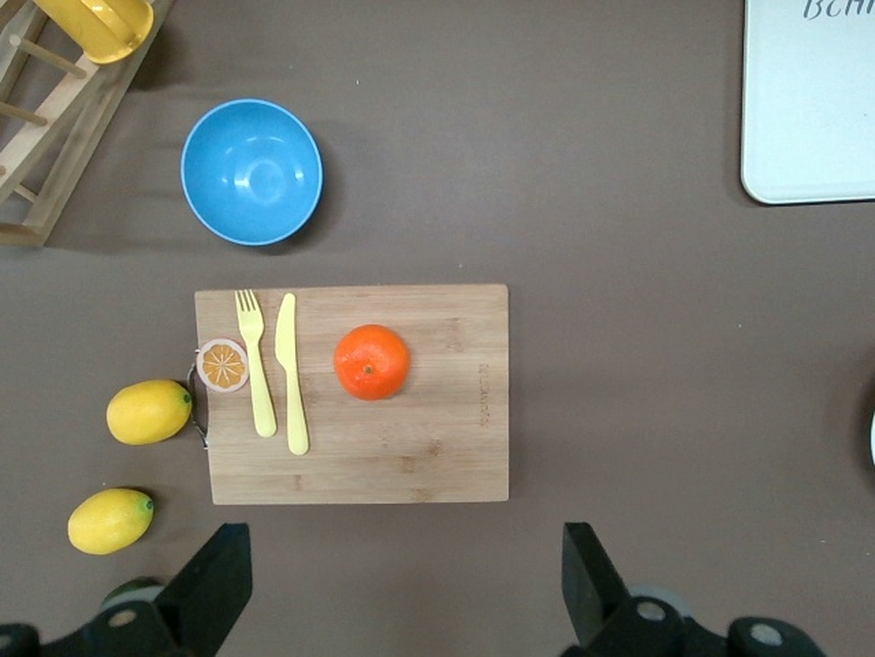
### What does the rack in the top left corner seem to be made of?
Light wood

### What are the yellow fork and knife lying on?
A cutting board

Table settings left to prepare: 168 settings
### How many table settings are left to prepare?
There are 168 settings left to prepare.

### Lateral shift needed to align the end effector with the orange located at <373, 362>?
Left: 5.5 cm

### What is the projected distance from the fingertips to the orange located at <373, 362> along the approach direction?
About 34.3 cm

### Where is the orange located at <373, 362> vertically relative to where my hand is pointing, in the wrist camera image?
Up: 0.6 cm

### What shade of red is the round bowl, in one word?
Blue

